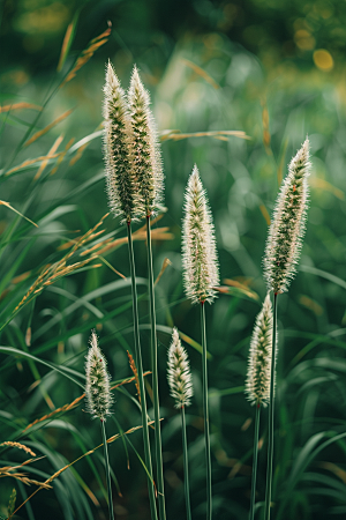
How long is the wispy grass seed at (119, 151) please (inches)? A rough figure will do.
4 in
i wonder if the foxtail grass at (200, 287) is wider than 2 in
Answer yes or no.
no
